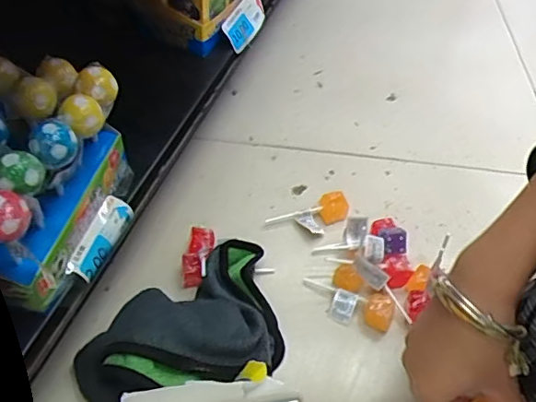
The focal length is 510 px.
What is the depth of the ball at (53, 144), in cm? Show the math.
Edges: (33, 126), (70, 164)
True size ~ 3.6 cm
Apparent size = sqrt((70 - 33)**2 + (164 - 126)**2) = 53 px
Distance from the camera = focal length * true size / apparent size = 510 * 3.6 / 53 = 34.6 cm
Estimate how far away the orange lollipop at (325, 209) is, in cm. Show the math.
Edges: (265, 226), (342, 192)
True size ~ 9.0 cm
Apparent size = sqrt((342 - 265)**2 + (226 - 192)**2) = 84 px
Distance from the camera = focal length * true size / apparent size = 510 * 9.0 / 84 = 54.6 cm
